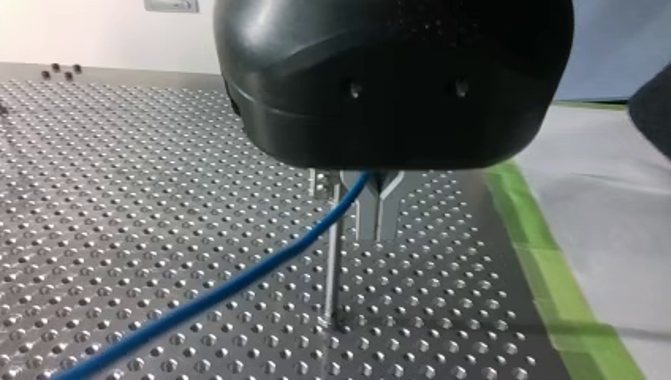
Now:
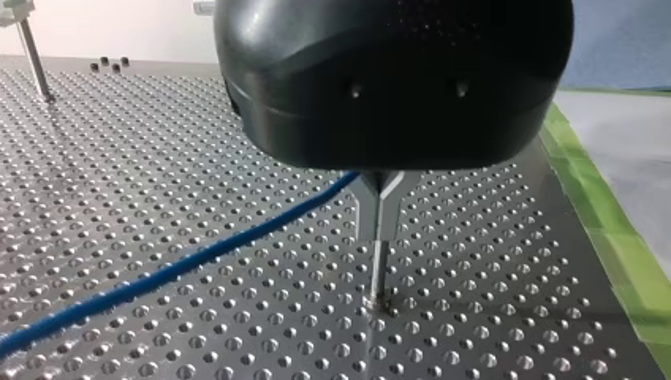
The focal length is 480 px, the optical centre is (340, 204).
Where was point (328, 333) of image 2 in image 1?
[287, 352]
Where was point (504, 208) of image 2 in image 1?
[444, 224]
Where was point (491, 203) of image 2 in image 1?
[433, 220]
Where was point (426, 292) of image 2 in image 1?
[375, 309]
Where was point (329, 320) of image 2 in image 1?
[289, 340]
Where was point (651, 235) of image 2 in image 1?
[570, 248]
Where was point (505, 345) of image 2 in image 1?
[442, 358]
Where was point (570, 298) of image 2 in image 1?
[498, 311]
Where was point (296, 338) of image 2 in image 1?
[259, 358]
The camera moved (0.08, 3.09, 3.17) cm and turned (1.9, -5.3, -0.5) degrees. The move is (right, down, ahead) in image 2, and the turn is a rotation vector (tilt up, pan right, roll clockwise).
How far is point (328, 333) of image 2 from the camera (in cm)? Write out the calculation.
In image 1: (287, 352)
Lens distortion: small
Corrected for the turn = (287, 352) rotated by (-1.9, 5.3, 0.5) degrees = (330, 368)
Disparity in y = 368 − 333 = 35 px
Pixels from centre = 368 − 204 = 164 px
Depth = (focal length × move down − pixels from centre × move ahead) ÷ disparity = (480 × 3.09 − 164 × 3.17) ÷ 35 = (1483.2 − 519.88) ÷ 35 = 963.32 ÷ 35 = 27.5 cm
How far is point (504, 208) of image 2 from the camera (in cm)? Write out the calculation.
In image 1: (444, 224)
Lens distortion: small
Corrected for the turn = (444, 224) rotated by (-1.9, 5.3, 0.5) degrees = (492, 242)
Disparity in y = 242 − 208 = 34 px
Pixels from centre = 242 − 204 = 38 px
Depth = (focal length × move down − pixels from centre × move ahead) ÷ disparity = (480 × 3.09 − 38 × 3.17) ÷ 34 = (1483.2 − 120.46) ÷ 34 = 1362.74 ÷ 34 = 40.1 cm
